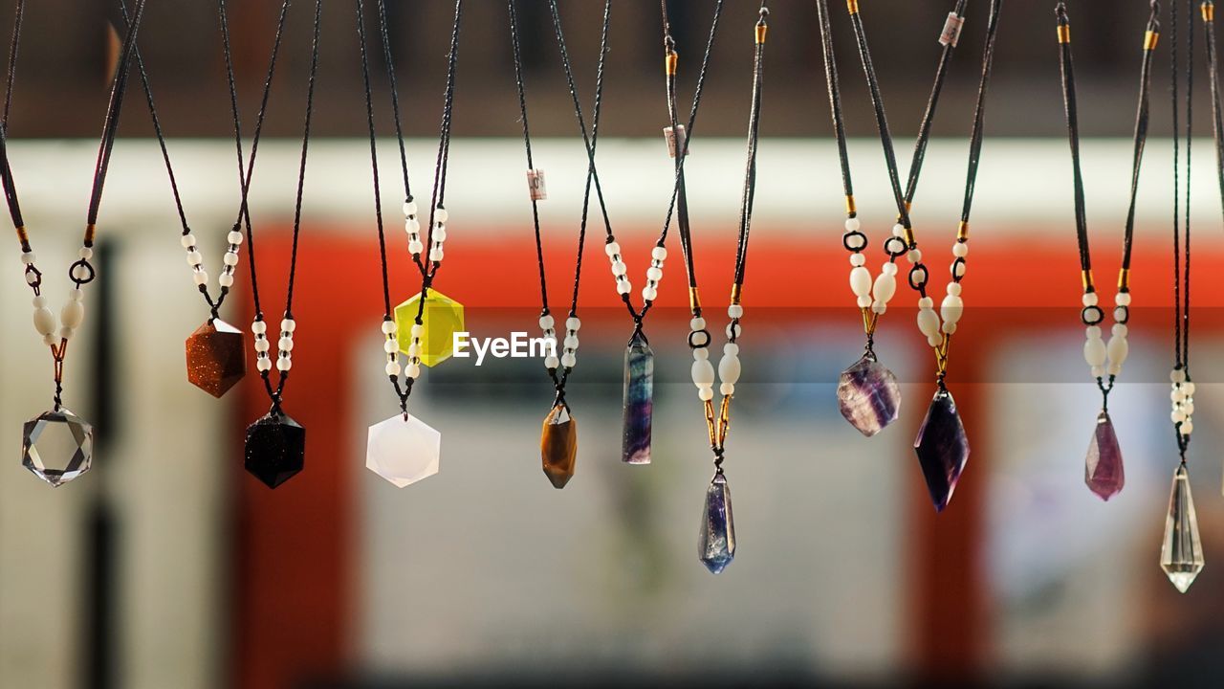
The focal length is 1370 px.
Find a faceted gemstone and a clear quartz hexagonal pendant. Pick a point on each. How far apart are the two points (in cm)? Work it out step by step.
Faceted gemstone: pixel (638, 400), depth ≈ 47.2 cm
Clear quartz hexagonal pendant: pixel (56, 446), depth ≈ 46.9 cm
Gap across the image ≈ 20.1 cm
Depth gap = 47.2 - 46.9 = 0.3 cm
Straight-line distance = √(gap across the image² + depth gap²) = √(20.1² + 0.3²) = 20.1 cm
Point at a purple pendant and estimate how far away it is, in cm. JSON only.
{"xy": [941, 449], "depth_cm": 45.5}
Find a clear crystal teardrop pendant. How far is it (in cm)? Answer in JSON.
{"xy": [1181, 535], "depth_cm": 47.1}
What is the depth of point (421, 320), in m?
0.476
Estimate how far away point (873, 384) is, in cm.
46.1
